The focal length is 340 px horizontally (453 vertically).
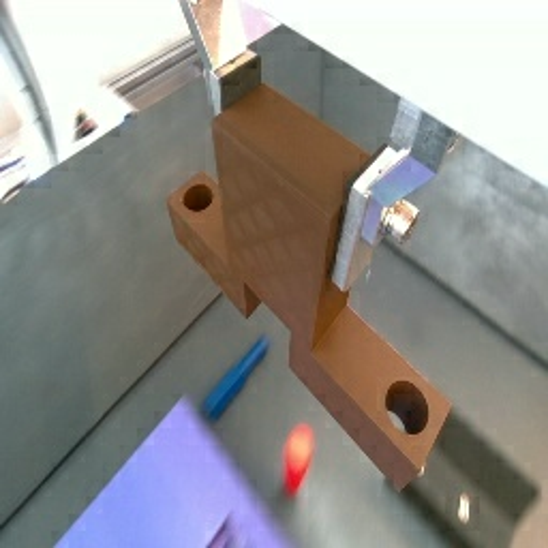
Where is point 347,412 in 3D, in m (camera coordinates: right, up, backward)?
(0.041, -0.052, -0.172)

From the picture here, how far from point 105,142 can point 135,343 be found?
18.4 centimetres

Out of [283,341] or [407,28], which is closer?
[407,28]

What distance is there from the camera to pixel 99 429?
15.45 inches

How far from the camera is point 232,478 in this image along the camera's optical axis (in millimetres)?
317

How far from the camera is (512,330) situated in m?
0.44

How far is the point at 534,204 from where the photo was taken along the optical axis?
1.421ft

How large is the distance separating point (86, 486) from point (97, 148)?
0.28 metres

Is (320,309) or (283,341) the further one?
(283,341)

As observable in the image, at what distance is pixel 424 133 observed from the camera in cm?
9.1

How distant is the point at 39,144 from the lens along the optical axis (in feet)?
1.52

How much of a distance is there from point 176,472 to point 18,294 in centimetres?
21.4

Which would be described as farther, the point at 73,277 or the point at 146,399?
the point at 146,399

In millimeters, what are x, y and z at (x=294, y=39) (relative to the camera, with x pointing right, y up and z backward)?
(43, 288, -539)

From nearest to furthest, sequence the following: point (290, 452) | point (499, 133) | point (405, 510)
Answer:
1. point (499, 133)
2. point (290, 452)
3. point (405, 510)

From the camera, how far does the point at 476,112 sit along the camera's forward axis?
6.3 cm

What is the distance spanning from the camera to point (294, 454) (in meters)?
0.28

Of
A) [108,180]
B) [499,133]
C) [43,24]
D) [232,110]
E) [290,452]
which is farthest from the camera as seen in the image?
[43,24]

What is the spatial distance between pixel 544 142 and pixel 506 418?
440 millimetres

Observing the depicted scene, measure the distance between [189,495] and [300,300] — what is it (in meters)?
0.23

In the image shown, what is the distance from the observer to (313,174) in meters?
0.12

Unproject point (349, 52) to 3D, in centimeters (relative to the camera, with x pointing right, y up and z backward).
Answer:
(1.9, 3.9, -7.7)

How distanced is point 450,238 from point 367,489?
292 mm
